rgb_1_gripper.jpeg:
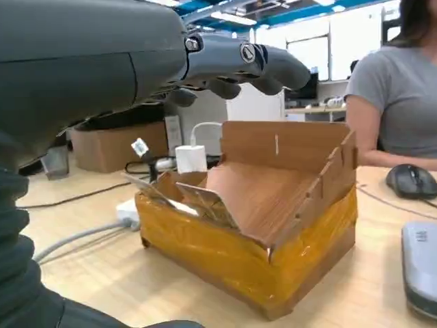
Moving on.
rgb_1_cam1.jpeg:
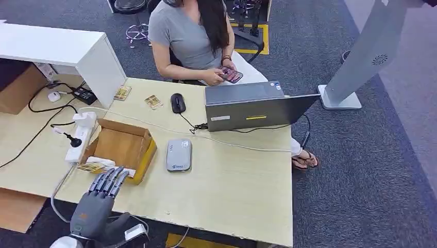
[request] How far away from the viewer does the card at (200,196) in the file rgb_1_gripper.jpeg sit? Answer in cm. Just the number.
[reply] 24.3
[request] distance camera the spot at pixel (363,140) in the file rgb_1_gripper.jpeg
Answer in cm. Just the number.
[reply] 73.0
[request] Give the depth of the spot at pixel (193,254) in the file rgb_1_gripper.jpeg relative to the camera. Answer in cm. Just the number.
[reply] 29.0
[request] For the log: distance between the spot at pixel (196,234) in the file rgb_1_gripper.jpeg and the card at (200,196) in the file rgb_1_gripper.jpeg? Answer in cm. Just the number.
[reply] 5.3
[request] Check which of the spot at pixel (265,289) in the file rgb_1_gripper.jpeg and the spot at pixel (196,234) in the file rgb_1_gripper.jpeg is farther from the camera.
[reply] spot at pixel (196,234) in the file rgb_1_gripper.jpeg
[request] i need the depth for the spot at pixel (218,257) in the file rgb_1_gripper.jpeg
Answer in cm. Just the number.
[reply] 26.0
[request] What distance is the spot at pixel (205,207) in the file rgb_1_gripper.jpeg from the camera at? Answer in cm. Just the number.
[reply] 24.9
